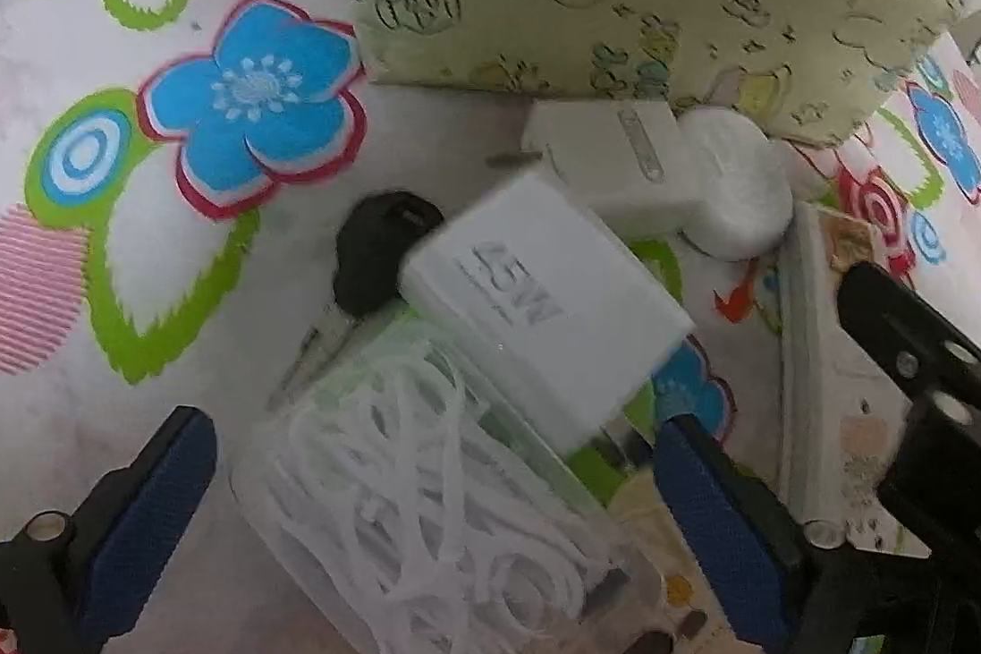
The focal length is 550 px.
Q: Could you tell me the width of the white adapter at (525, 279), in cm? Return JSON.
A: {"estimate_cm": 5.7}
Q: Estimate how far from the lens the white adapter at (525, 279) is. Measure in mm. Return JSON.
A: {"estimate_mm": 122}
